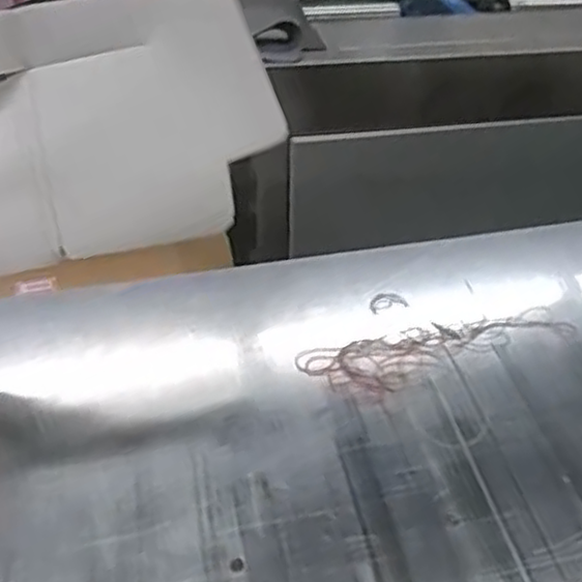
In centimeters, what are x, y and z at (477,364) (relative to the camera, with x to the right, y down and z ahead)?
(12.7, 4.9, 50.6)

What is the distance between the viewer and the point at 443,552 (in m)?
0.41

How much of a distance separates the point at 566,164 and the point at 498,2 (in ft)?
1.08

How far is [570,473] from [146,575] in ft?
0.81

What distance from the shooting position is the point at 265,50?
0.89 m

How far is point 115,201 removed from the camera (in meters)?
0.47

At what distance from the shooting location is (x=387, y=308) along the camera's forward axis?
1.810 feet

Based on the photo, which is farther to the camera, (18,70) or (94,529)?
(18,70)

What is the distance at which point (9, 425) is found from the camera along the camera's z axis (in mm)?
476

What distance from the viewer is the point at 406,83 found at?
0.94 metres

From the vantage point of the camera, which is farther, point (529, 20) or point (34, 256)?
point (529, 20)

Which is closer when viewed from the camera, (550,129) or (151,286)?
(151,286)

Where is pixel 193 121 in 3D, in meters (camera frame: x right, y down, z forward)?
(-0.064, -0.110, 0.478)

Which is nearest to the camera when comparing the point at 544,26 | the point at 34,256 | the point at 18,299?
the point at 34,256

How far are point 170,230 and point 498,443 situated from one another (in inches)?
9.72

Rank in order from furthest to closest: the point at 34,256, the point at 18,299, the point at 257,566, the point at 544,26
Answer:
the point at 544,26, the point at 18,299, the point at 34,256, the point at 257,566

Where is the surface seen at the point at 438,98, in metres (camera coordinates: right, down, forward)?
(0.195, -0.253, 0.957)

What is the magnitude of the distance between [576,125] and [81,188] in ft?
2.52

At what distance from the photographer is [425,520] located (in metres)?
0.42

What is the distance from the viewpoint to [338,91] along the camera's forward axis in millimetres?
921

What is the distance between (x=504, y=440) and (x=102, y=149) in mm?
312

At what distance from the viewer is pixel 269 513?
0.43 m

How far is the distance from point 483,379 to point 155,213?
241mm
